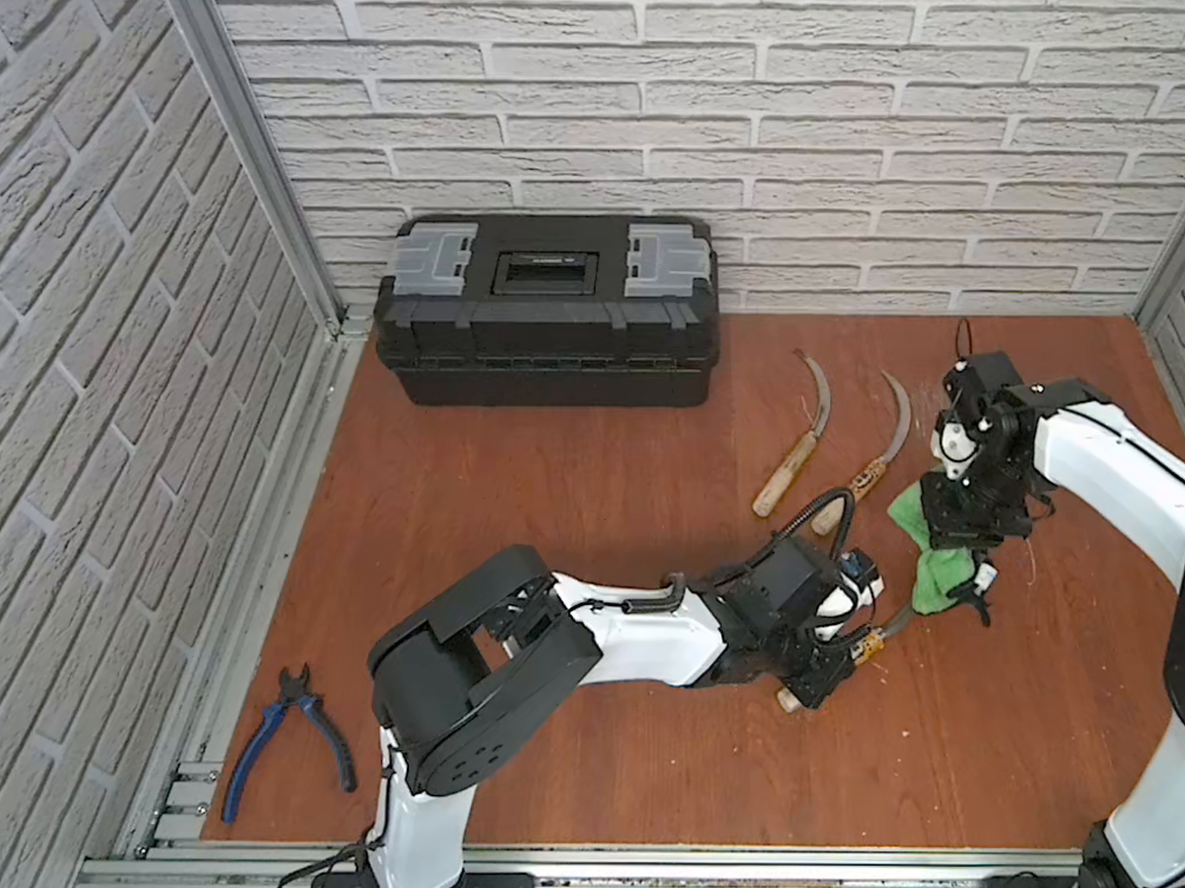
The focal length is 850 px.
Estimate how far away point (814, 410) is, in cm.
112.0
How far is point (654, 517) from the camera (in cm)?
102.1
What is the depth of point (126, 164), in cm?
82.0
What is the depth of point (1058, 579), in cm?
96.9
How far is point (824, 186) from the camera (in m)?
1.119
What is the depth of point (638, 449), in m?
1.092
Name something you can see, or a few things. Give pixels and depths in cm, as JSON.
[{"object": "blue handled pliers", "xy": [290, 694], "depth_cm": 87.2}, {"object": "black plastic toolbox", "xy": [472, 310], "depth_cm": 99.7}]
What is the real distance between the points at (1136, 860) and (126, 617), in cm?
91.5
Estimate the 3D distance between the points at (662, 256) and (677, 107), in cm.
17.7
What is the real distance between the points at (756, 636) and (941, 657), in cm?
29.4
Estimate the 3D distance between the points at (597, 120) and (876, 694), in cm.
73.0
